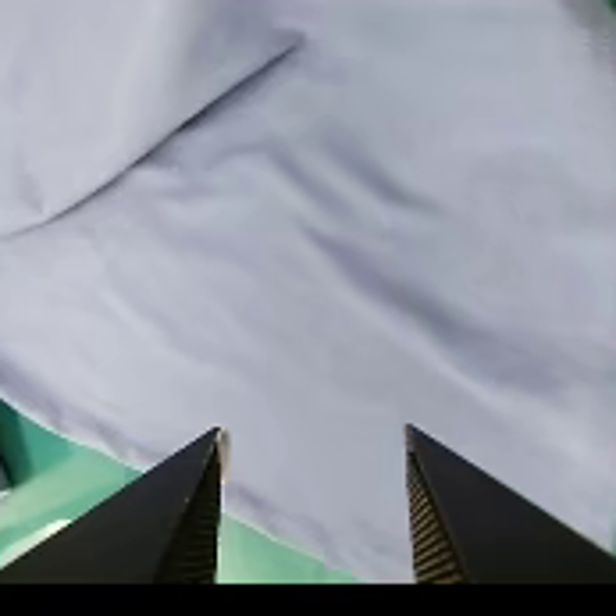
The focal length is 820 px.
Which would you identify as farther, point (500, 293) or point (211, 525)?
point (500, 293)

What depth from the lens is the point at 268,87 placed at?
0.347 meters

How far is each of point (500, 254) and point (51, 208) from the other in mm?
253

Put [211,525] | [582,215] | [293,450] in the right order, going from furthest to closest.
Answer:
[293,450], [582,215], [211,525]

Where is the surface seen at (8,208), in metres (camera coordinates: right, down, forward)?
(-0.172, -0.058, 0.465)

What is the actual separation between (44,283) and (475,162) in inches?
10.81

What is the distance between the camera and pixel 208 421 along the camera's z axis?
1.386ft

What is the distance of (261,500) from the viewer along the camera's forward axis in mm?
411

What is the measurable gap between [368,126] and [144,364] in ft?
0.630

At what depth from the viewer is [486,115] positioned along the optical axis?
0.295m

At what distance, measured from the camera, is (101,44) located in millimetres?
386

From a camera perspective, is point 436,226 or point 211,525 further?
point 436,226

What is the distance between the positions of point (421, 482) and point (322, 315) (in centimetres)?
21.2

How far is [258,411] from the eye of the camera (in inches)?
15.74

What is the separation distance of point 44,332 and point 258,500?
170 mm

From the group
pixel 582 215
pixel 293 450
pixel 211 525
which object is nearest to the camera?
pixel 211 525

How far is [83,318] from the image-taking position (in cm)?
45.9

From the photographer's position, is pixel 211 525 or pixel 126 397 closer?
pixel 211 525

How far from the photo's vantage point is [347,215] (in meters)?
0.341

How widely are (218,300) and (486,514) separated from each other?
28.1cm

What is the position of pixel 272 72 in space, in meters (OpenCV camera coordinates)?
(-0.015, -0.099, 0.345)

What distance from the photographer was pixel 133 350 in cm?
44.3

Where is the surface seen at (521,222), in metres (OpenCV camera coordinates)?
(0.077, -0.031, 0.300)
